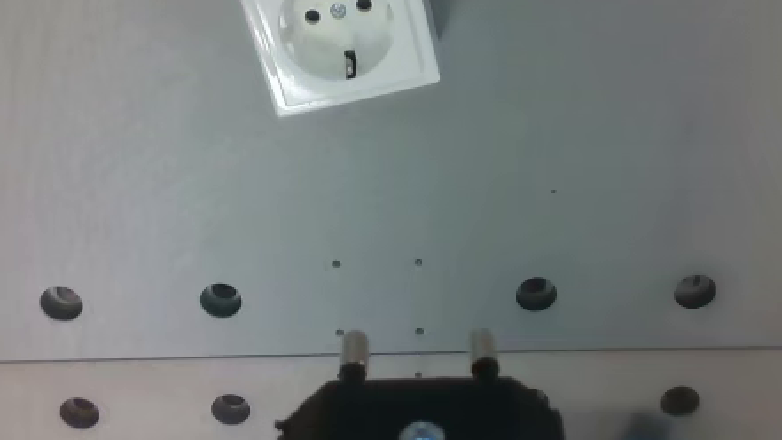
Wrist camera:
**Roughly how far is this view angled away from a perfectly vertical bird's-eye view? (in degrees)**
28

